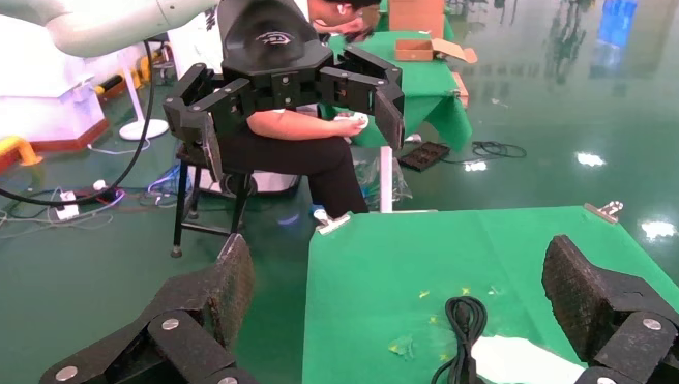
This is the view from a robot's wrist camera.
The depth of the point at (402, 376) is 59 centimetres.
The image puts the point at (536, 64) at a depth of 366 centimetres.
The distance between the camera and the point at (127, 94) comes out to 353 centimetres.
